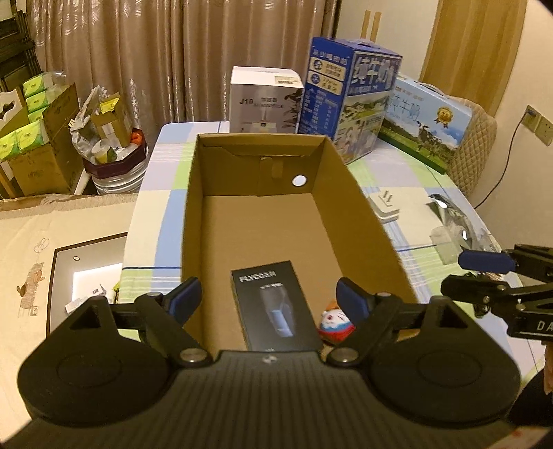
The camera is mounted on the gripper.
What's the depth to the open brown cardboard box at pixel (349,179)?
a. 34.0 centimeters
b. 73.8 centimeters
c. 15.7 centimeters
a
What's the camera depth reading for the black rectangular carton at pixel (277,307)?
a. 14.9 centimeters
b. 7.9 centimeters
c. 28.3 centimeters
d. 53.6 centimeters
c
Depth comparison between point (231,236) and point (76,225): which is farther?
a. point (231,236)
b. point (76,225)
b
Does point (384,110) sit beyond the 92 centimeters mark from the camera?
a. No
b. Yes
a
I want to know how far point (233,81) is from the camera.
a. 13.5 centimeters
b. 72.3 centimeters
c. 23.7 centimeters
d. 41.4 centimeters
d
Of point (301,15) and point (122,201), which has the smaller depth?
a. point (122,201)
b. point (301,15)
a
